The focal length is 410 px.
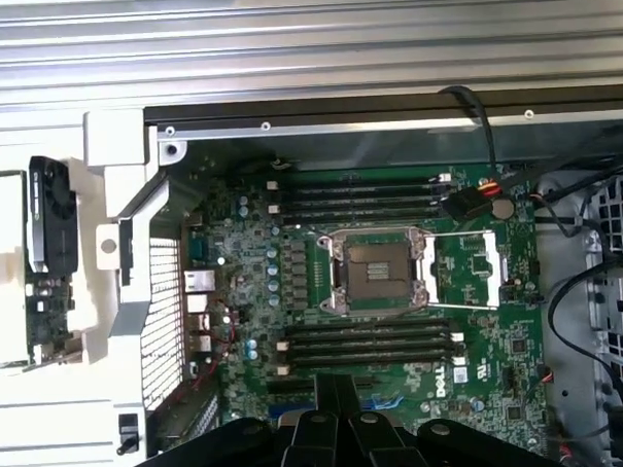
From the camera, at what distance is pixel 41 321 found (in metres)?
0.304

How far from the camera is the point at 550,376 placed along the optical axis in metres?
0.339

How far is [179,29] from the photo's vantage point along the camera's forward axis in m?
0.384

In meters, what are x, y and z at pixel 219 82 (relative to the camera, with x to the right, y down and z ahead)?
(-0.087, -0.143, 0.382)

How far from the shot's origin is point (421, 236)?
0.357 meters

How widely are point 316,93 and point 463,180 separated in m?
0.157

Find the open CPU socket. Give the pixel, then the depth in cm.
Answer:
(376, 272), 35.8 cm

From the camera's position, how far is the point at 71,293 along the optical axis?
0.334 metres

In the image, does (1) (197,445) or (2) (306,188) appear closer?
(1) (197,445)

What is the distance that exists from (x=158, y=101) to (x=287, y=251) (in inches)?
7.51

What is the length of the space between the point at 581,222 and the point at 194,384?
0.374 m

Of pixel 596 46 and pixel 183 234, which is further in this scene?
pixel 596 46

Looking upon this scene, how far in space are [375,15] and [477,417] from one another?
378 millimetres

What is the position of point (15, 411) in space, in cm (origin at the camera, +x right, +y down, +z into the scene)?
(-27.7, 16.7, 37.0)

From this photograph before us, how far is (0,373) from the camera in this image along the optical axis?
369mm

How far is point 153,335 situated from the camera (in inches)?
10.27

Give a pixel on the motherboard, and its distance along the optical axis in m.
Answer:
(234, 261), 0.359 m

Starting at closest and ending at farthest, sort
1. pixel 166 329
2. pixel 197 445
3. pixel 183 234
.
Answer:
1. pixel 197 445
2. pixel 166 329
3. pixel 183 234

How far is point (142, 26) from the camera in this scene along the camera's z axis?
1.259 ft
